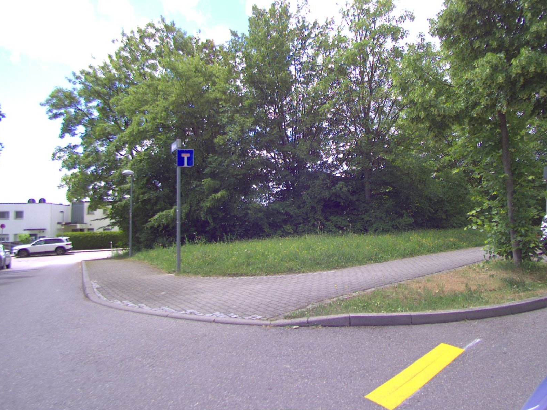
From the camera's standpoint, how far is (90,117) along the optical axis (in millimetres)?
22889

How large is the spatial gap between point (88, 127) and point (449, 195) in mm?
22397

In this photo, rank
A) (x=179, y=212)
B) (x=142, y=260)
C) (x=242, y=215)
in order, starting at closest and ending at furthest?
1. (x=142, y=260)
2. (x=179, y=212)
3. (x=242, y=215)

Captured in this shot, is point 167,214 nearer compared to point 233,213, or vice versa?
point 167,214

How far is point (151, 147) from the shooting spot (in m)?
17.1

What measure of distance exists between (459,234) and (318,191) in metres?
6.26

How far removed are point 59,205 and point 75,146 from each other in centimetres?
2653

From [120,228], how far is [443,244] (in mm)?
19006

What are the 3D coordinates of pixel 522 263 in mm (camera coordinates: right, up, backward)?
(5071, -1142, -6690)

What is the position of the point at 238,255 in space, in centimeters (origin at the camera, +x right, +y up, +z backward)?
(-87, -123, -863)

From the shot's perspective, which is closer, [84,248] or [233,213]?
[233,213]

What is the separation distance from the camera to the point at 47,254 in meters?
33.9

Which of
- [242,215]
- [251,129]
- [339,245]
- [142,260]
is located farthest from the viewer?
[251,129]

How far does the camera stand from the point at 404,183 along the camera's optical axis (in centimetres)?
1764

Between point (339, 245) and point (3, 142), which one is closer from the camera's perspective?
point (339, 245)

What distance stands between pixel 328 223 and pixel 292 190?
5119 mm

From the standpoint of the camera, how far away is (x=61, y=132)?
22141 millimetres

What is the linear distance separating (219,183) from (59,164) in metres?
13.5

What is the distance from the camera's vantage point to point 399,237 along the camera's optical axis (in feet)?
38.3

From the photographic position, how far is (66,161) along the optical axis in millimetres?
23051

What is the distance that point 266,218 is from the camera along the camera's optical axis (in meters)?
17.0

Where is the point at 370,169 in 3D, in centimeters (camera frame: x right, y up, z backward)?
(502, 174, -1723)

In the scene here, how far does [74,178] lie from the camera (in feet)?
81.4
